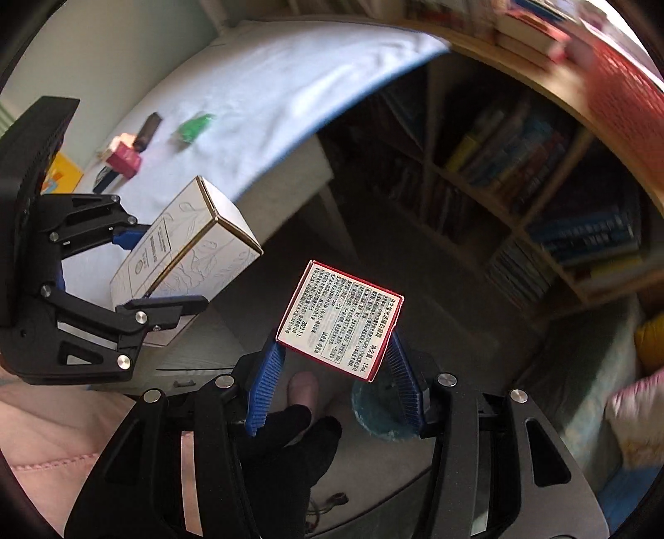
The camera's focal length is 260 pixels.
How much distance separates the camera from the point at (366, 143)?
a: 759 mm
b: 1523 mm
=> a
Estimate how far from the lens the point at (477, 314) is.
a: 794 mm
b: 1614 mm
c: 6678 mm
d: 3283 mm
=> a
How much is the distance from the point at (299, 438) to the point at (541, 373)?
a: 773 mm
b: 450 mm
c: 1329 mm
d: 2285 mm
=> a
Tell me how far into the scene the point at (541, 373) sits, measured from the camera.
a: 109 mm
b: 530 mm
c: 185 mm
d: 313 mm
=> b
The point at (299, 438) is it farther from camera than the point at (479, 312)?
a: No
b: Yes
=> a
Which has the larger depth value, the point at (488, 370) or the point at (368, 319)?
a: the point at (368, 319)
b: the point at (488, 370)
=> b
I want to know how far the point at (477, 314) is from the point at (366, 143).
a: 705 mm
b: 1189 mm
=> a
